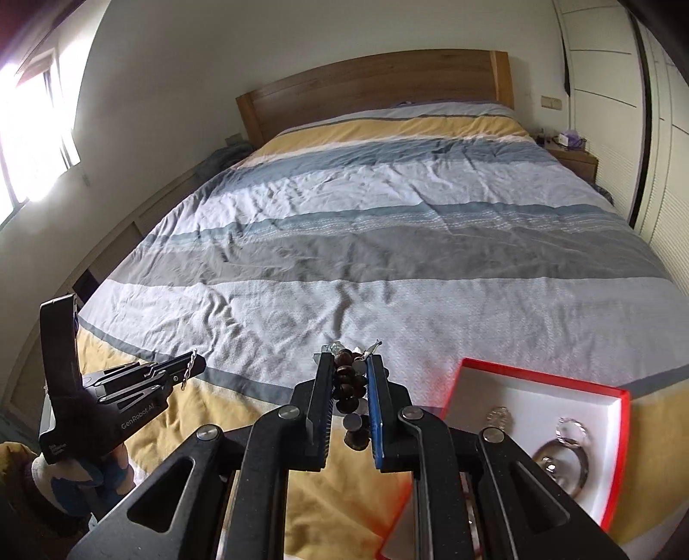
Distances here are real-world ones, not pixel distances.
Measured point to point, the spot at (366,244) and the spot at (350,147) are 80 cm apart.
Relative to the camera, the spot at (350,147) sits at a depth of 104 cm.
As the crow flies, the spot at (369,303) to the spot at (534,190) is 54 cm.
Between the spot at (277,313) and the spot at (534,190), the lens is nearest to the spot at (277,313).
